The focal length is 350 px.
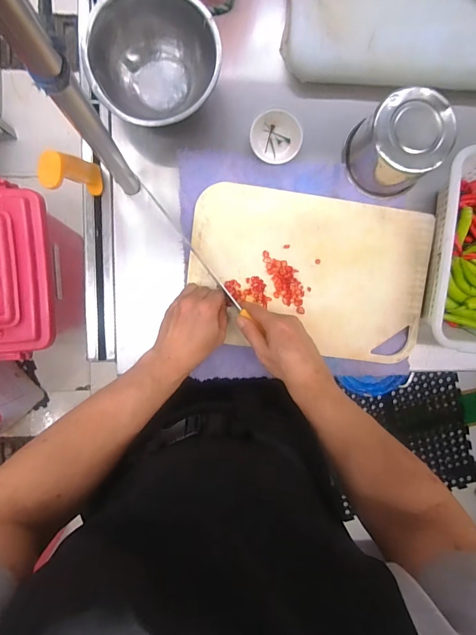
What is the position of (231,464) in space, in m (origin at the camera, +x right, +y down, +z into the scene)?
(-0.006, 0.141, 0.339)

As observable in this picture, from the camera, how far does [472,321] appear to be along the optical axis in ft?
1.69

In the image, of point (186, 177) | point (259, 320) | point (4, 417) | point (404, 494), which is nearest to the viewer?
point (404, 494)

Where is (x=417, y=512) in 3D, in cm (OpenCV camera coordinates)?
(16.1, 17.5, 31.9)

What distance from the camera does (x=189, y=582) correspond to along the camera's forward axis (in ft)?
0.73

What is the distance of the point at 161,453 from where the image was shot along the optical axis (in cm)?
37.0

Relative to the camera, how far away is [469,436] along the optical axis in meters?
1.42

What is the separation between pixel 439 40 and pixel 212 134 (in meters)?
0.33

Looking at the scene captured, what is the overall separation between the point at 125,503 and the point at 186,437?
0.313 feet

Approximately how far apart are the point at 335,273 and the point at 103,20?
0.44 meters

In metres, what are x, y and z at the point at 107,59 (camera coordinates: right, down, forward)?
(-0.171, -0.338, 0.465)

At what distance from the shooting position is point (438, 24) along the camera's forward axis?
47.2 centimetres

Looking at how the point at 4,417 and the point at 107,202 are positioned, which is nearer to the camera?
the point at 107,202

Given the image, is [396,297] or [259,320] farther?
[396,297]

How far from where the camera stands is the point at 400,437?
1.41 meters

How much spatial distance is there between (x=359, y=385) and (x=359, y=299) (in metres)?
0.69

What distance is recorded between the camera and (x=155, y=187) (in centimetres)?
52.5

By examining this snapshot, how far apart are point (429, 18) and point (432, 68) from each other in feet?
0.20

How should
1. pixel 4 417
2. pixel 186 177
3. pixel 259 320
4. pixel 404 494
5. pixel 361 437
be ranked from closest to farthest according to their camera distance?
pixel 404 494
pixel 361 437
pixel 259 320
pixel 186 177
pixel 4 417

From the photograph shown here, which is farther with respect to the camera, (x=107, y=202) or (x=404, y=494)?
(x=107, y=202)

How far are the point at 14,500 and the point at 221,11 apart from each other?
2.095 ft

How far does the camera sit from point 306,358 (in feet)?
1.42

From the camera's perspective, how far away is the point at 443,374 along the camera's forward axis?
4.603ft
